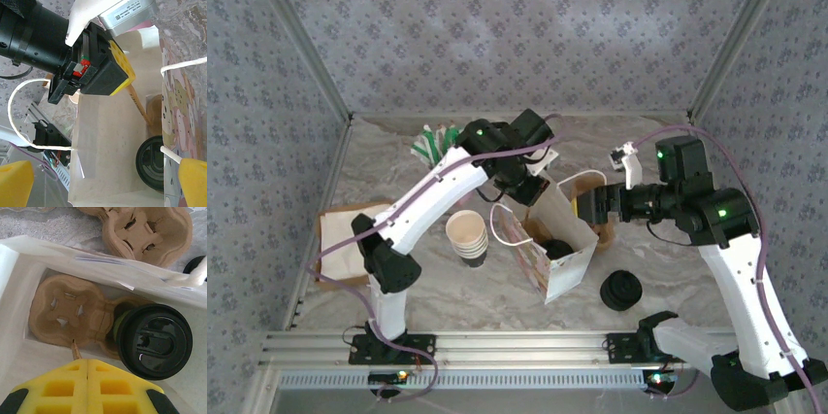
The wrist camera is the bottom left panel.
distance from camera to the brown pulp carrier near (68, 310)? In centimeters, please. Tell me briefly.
I'd say 32.1 cm.
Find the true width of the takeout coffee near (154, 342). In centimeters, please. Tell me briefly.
I'd estimate 8.5 cm.
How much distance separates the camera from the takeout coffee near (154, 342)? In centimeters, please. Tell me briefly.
Its depth is about 20.5 cm.
